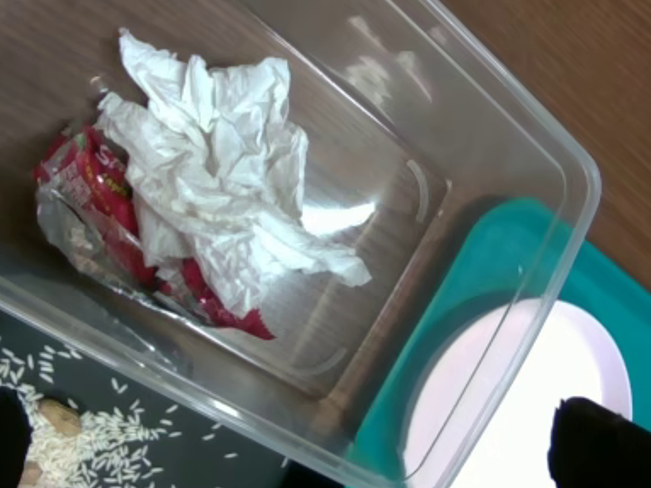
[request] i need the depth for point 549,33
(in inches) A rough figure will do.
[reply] 15 in
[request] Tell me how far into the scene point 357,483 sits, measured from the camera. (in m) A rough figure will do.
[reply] 0.23 m
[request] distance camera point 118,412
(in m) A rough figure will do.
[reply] 0.28 m
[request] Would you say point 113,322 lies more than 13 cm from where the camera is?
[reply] Yep
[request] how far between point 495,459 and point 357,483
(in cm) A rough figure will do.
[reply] 20 cm
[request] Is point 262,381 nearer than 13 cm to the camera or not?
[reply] Nope
